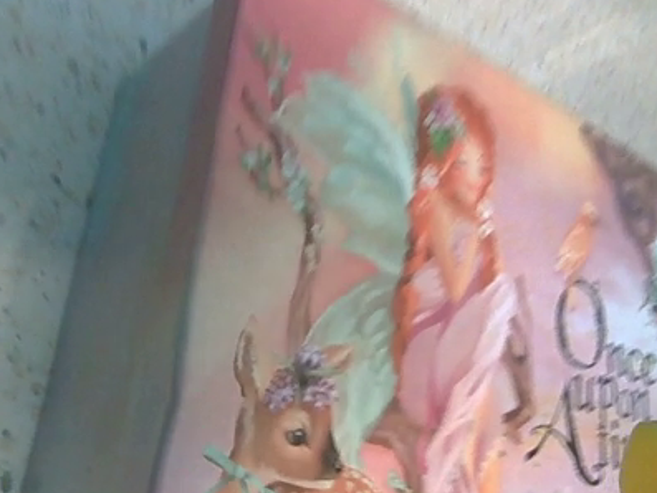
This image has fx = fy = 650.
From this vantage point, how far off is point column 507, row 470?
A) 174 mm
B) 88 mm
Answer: A)
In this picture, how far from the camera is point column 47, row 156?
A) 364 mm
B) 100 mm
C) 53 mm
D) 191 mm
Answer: D)
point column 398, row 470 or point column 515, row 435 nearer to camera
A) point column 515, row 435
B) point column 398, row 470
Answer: B)
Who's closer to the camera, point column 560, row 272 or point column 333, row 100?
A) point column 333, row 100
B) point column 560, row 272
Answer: A)
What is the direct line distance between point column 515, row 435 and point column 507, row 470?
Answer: 9 mm.
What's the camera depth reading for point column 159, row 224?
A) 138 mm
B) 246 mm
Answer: A)
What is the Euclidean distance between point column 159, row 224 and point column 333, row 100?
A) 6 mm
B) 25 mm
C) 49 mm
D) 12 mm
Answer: C)
